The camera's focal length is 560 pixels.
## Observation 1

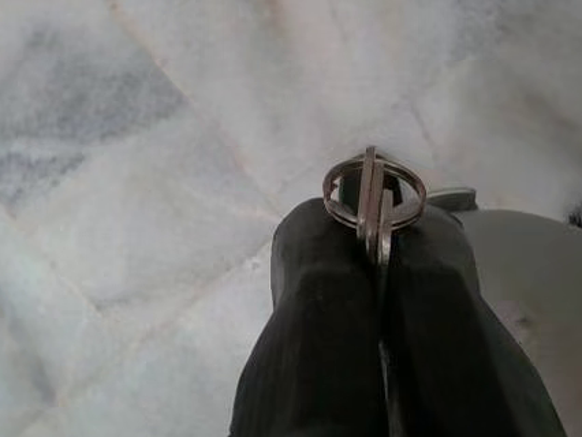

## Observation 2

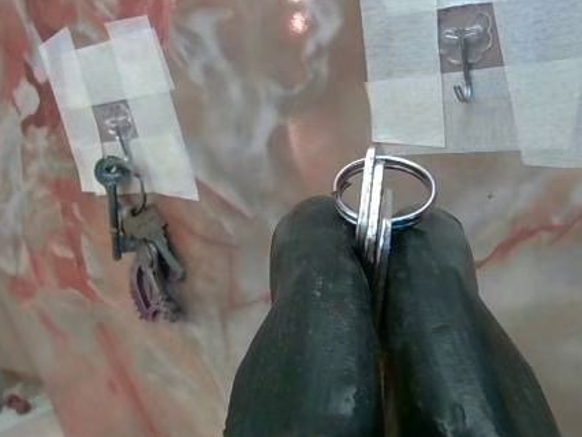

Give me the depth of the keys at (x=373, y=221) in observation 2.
about 8.1 centimetres
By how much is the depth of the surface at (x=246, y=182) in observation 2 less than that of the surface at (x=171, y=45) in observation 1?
30.3 centimetres
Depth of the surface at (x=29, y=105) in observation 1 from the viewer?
about 63.0 centimetres
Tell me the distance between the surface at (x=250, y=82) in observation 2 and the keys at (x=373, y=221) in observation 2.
about 20.8 centimetres
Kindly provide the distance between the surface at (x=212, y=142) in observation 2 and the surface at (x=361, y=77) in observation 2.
about 9.8 centimetres
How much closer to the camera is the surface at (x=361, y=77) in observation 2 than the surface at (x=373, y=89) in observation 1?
34.9 centimetres
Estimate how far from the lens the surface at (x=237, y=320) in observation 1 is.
about 66.0 centimetres
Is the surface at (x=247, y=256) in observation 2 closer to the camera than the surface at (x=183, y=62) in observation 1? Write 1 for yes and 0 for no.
1
